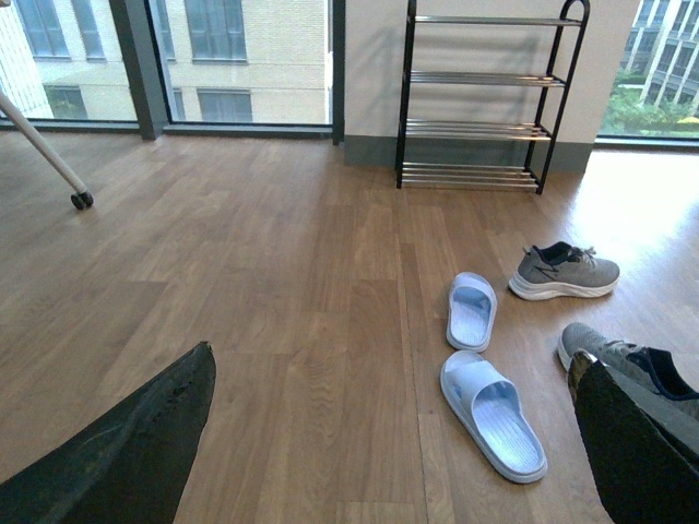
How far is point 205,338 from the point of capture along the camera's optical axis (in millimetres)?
856

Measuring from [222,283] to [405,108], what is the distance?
793 millimetres

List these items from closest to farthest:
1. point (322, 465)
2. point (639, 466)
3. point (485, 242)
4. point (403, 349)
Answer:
point (639, 466), point (322, 465), point (403, 349), point (485, 242)

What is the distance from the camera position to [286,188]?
151.3 cm

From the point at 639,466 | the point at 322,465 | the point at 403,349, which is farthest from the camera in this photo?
the point at 403,349

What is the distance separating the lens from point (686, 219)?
1.26 meters

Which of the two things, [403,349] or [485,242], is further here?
[485,242]

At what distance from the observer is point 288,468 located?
2.039ft

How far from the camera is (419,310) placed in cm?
92.7

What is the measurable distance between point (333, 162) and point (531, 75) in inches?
30.01

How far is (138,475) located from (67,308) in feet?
3.47

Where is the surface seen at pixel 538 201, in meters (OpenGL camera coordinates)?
(0.601, 0.213, -1.376)

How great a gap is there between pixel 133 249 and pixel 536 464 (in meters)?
1.07

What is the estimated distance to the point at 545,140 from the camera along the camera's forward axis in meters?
1.45

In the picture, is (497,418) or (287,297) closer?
(497,418)

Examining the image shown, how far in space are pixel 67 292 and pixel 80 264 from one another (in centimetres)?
13.0

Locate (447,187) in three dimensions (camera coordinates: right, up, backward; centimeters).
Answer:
(33.5, 27.9, -149.3)

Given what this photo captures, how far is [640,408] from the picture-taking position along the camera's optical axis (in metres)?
0.08

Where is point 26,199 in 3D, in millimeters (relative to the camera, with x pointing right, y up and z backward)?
(-1110, 239, -1486)

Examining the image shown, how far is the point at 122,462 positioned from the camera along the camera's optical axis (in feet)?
0.22

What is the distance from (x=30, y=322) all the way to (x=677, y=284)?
4.711ft

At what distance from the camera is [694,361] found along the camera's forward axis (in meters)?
0.80

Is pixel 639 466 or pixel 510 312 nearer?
pixel 639 466
